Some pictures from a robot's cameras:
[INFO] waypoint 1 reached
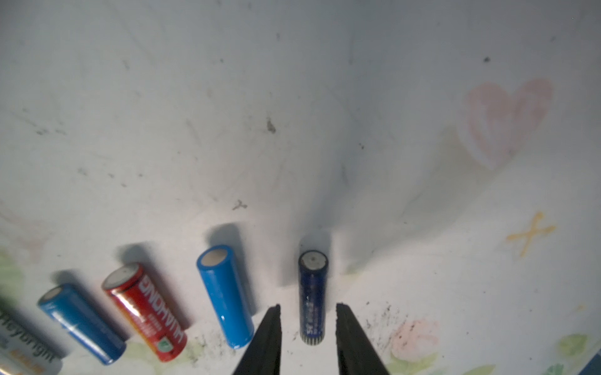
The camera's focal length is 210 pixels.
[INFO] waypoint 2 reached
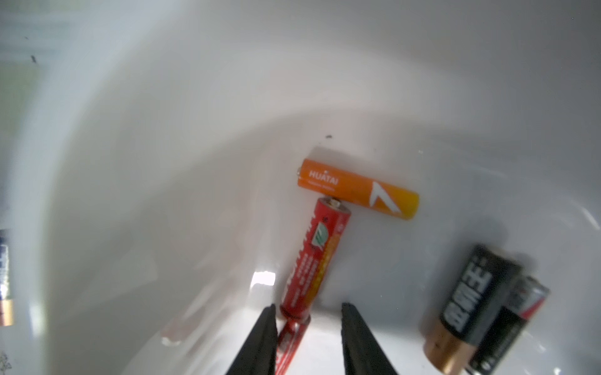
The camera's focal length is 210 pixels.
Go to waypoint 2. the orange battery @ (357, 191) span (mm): 48
